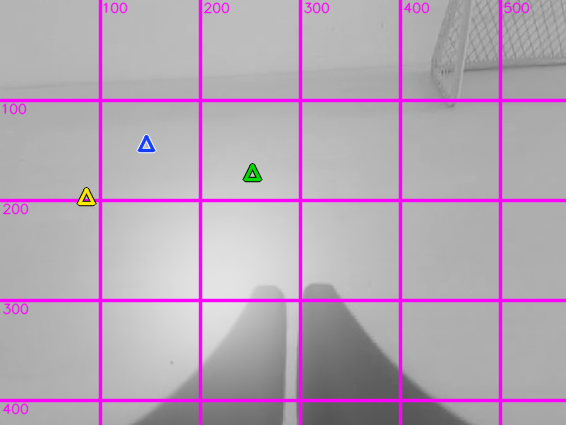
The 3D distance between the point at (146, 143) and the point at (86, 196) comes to 90 mm.
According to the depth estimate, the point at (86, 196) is 513 mm from the camera.
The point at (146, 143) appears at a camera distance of 579 mm.
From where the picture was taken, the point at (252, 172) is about 524 mm away.
